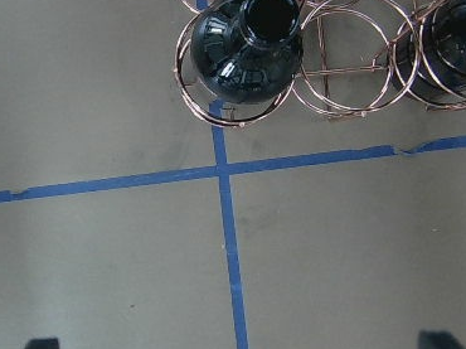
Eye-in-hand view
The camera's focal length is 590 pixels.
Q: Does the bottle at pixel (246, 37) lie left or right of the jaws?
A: Going by the photo, right.
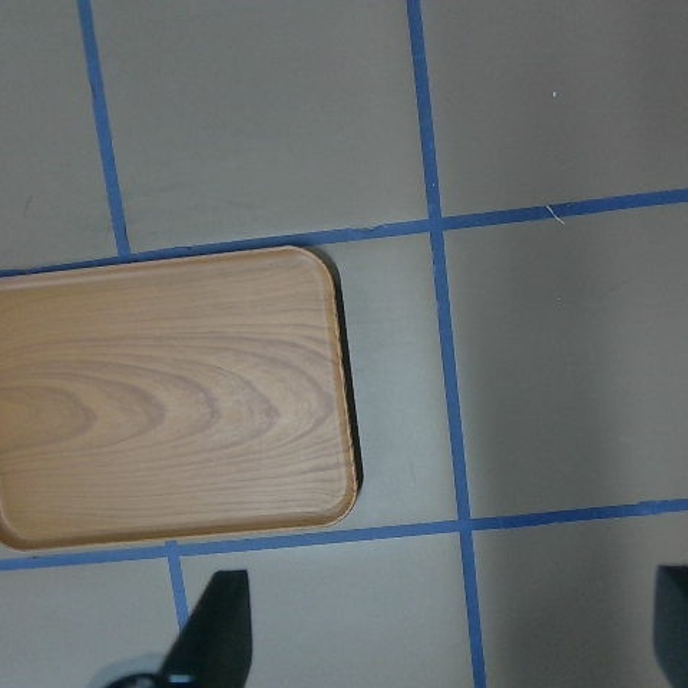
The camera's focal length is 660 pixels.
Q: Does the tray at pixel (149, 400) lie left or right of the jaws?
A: Going by the photo, left.
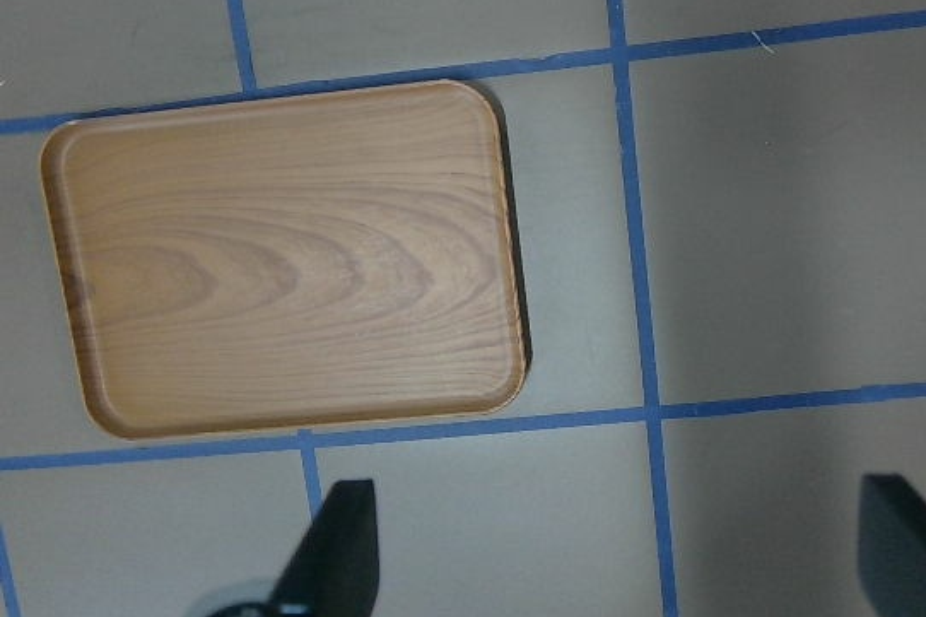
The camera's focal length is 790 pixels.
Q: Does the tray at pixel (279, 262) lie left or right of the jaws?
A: Going by the photo, left.
